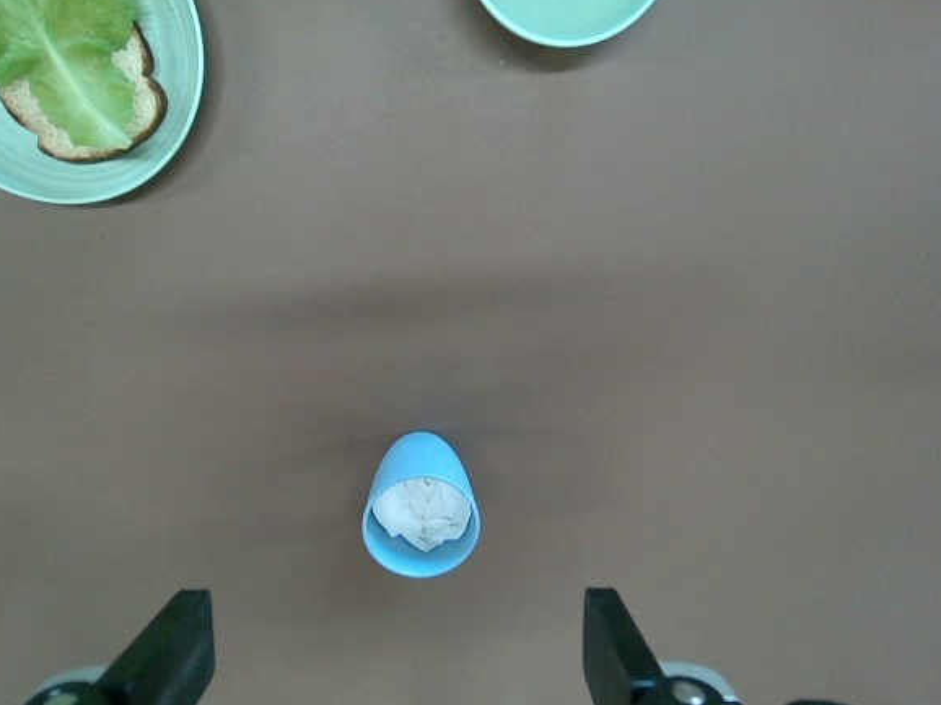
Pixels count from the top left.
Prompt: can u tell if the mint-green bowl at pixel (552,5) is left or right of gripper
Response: right

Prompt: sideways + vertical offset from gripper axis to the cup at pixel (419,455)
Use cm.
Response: left by 0.5 centimeters / down by 2.8 centimeters

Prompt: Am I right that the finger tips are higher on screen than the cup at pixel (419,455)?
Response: no

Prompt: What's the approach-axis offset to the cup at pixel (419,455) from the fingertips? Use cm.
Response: 28.4 centimeters

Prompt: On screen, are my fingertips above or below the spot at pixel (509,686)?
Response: above

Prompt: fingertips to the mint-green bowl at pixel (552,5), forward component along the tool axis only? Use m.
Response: 0.271 meters

